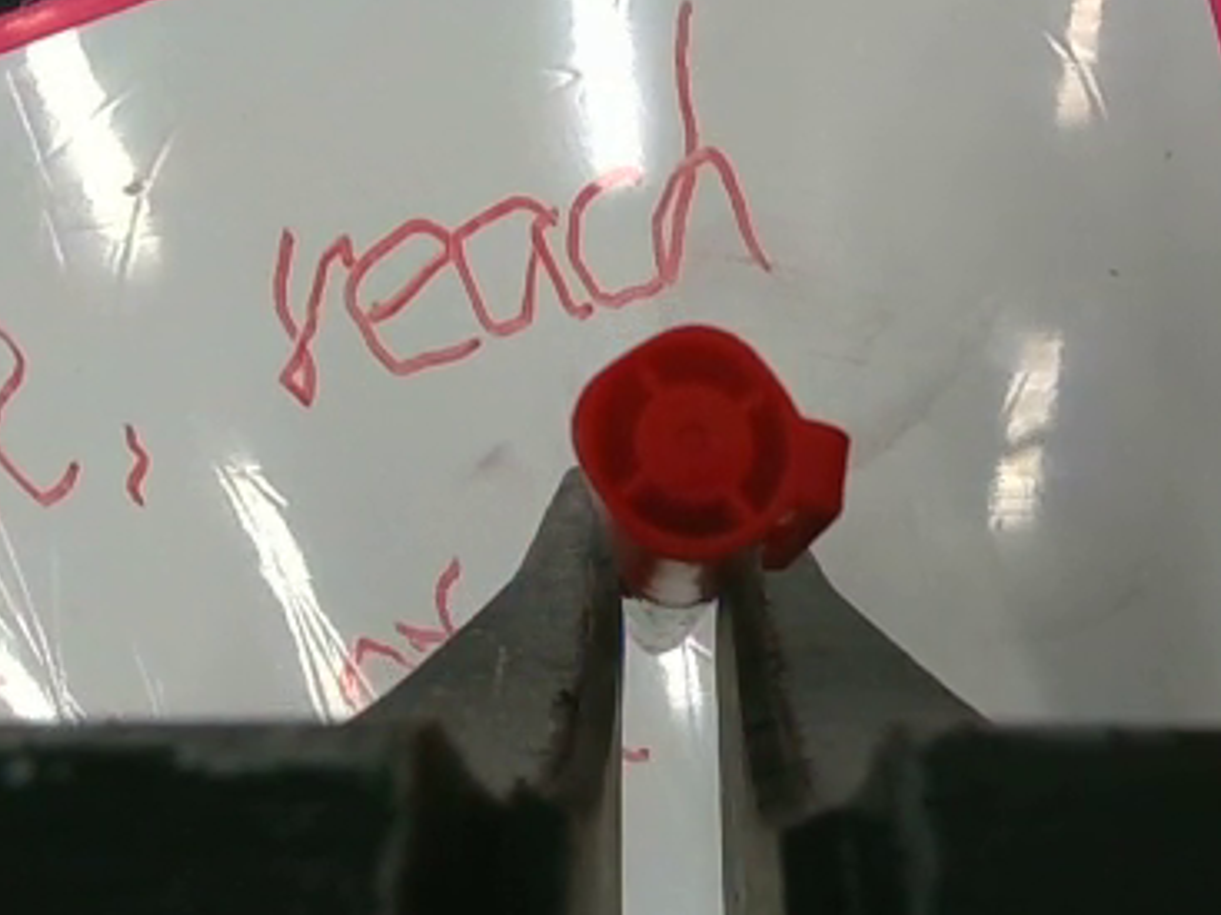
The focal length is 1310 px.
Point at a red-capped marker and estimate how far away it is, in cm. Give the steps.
Pixel: (703, 464)
Endpoints: (599, 497), (804, 417)
Span in pixels = sqrt((804 - 599)^2 + (497 - 417)^2) = 220 px
Physical span: about 1.4 cm
Depth = focal length * physical span / span in pixels = 1310 * 1.4 / 220 = 8.3 cm
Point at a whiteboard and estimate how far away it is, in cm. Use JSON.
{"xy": [121, 351], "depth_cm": 23.6}
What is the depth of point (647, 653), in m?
0.232
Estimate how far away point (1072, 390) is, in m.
0.217
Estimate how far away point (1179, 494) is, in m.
0.217
